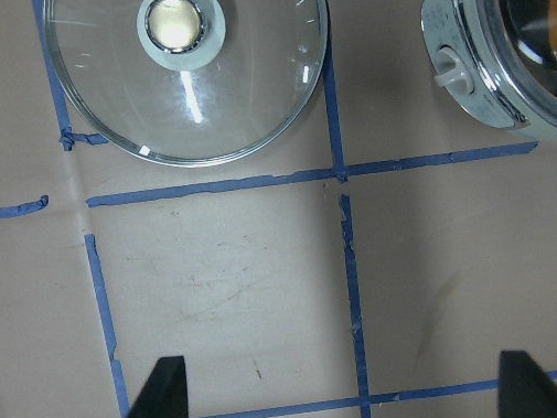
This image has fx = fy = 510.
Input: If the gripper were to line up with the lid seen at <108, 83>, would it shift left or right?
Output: For alignment with the lid seen at <108, 83>, the direction of travel is left.
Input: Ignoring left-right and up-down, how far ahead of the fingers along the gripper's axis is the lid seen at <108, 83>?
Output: The approach depth from the fingertips to the lid seen at <108, 83> is about 298 millimetres.
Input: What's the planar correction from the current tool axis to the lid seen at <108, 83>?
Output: To line the gripper up with the lid seen at <108, 83> in its own frame, it should move 178 millimetres left and 114 millimetres up.
